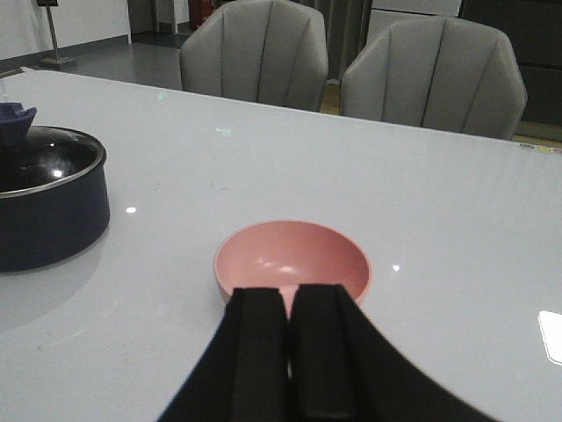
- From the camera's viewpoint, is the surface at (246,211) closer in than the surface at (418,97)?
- Yes.
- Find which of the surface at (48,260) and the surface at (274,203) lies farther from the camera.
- The surface at (274,203).
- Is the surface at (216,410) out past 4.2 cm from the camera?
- Yes.
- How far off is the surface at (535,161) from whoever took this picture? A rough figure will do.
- 75 cm.
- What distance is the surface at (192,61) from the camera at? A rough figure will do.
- 135 cm.
